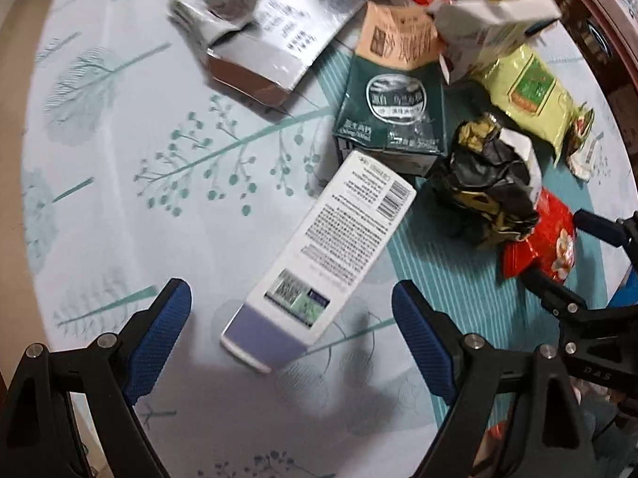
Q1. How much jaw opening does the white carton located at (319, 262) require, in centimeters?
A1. 3.3 cm

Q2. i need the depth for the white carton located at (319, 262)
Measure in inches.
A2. 4.4 in

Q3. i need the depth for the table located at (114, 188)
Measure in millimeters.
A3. 150 mm

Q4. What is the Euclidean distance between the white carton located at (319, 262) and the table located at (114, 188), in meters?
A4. 0.128 m

